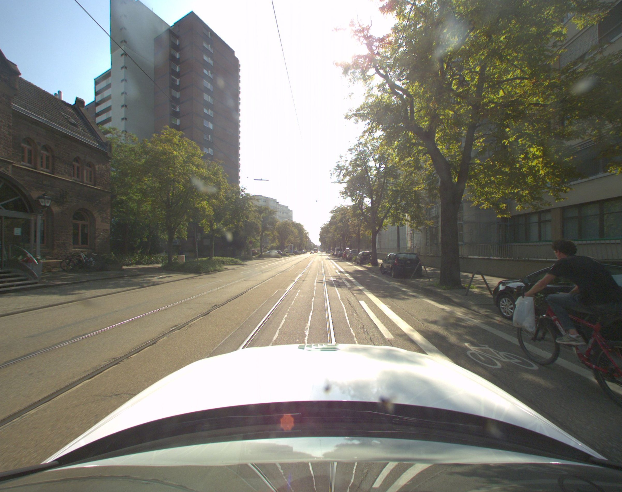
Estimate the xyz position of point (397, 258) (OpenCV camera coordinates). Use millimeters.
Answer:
(5181, 745, 14877)

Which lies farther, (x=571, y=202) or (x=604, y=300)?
(x=571, y=202)

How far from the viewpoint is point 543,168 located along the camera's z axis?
820cm

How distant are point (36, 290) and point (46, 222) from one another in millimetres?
6837

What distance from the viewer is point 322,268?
858 inches

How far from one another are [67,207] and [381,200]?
2116 cm

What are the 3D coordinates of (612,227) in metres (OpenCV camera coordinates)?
(19.29, -1.16, 15.71)

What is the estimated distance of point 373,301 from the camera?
7.55 meters

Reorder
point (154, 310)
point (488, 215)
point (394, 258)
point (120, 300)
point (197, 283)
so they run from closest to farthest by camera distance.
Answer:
point (154, 310)
point (120, 300)
point (197, 283)
point (394, 258)
point (488, 215)

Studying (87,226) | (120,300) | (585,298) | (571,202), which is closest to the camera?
(585,298)

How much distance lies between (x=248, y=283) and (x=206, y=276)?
5.89m

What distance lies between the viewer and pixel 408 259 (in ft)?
47.9

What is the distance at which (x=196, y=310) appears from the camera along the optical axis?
650cm

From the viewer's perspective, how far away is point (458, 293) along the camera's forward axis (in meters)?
8.63

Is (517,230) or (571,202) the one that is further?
(517,230)

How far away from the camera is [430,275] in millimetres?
14367

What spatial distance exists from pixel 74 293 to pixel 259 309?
8.16 meters

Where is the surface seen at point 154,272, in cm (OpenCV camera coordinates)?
(-1124, 189, 1818)

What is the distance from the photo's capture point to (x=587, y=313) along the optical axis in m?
2.64

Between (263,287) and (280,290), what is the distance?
1211 mm

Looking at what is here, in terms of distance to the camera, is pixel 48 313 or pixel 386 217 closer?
pixel 48 313

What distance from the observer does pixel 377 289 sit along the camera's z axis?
994 centimetres

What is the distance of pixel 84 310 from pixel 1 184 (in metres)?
8.13
